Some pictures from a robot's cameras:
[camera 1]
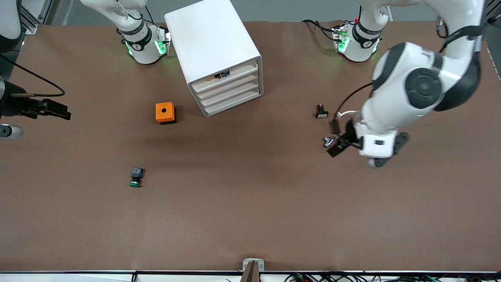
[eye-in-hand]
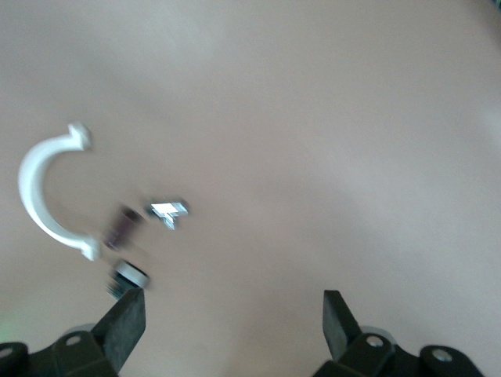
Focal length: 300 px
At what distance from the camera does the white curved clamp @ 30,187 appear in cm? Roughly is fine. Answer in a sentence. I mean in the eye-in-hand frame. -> Seen from the camera, the white curved clamp @ 30,187 lies at a depth of 44 centimetres.
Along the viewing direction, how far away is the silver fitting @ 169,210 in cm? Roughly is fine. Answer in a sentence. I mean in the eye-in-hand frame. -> From where the picture was taken, the silver fitting @ 169,210 is about 45 centimetres away.
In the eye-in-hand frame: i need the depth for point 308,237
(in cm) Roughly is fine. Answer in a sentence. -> The estimated depth of point 308,237 from the camera is 48 centimetres.
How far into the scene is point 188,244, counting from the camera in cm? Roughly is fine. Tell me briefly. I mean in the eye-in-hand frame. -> The photo places point 188,244 at a depth of 48 centimetres.
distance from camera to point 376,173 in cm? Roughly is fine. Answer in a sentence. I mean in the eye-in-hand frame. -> Relative to the camera, point 376,173 sits at a depth of 46 centimetres.
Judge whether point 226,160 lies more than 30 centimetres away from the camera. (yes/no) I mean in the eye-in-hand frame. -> yes
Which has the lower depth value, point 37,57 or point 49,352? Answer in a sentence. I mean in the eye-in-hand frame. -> Point 37,57 and point 49,352 differ in depth, and the closer of them is point 49,352.
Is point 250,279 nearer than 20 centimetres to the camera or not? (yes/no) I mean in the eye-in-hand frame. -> no
